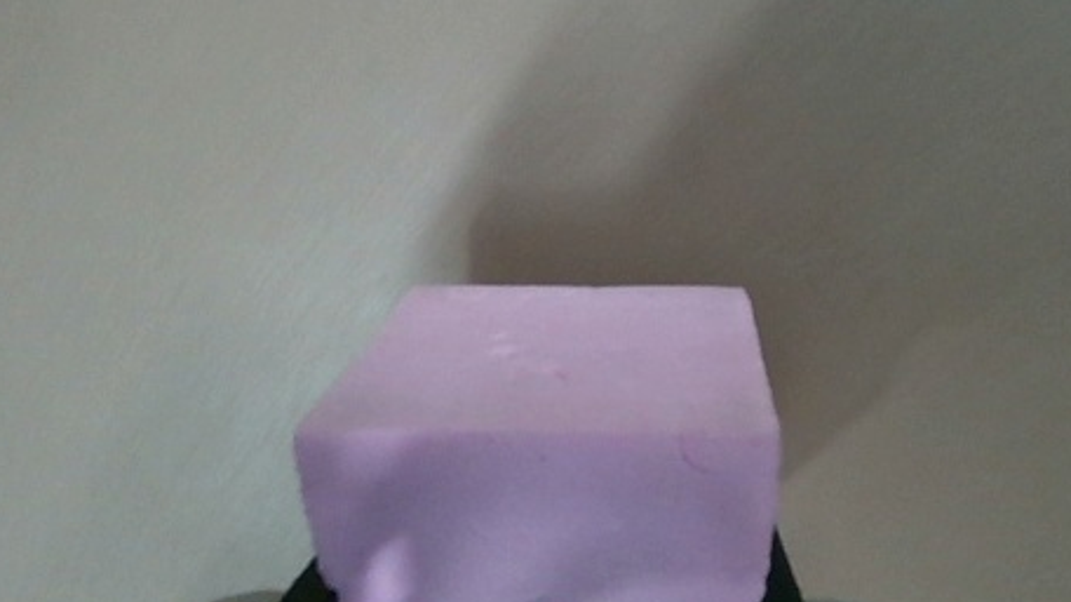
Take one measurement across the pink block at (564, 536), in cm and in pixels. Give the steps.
Actual size ~ 6.1 cm
Edges: (315, 536), (769, 536)
Size in the image = 769 - 315 = 454 px
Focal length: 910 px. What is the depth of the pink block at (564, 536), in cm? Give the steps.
Distance = focal length * actual size / size in the image = 910 * 6.1 / 454 = 12.2 cm
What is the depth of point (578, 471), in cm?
12.0
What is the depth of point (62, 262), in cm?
19.7
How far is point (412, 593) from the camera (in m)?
0.125
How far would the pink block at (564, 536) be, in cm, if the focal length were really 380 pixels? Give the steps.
Distance = focal length * actual size / size in the image = 380 * 6.1 / 454 = 5.1 cm
